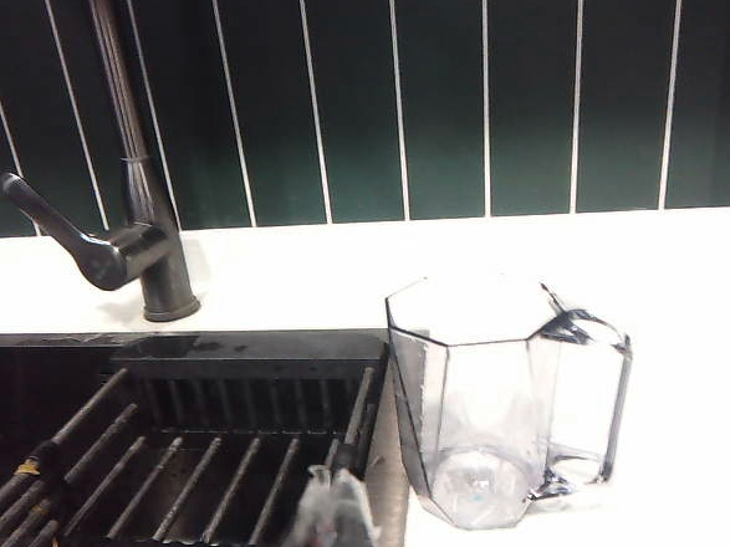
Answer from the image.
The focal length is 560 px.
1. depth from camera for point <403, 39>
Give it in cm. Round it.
49
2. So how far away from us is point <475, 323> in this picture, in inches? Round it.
11
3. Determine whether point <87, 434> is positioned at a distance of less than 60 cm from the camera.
Yes
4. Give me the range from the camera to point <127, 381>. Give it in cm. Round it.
44
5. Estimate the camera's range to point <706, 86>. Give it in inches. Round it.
18
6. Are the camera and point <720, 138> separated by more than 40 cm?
Yes
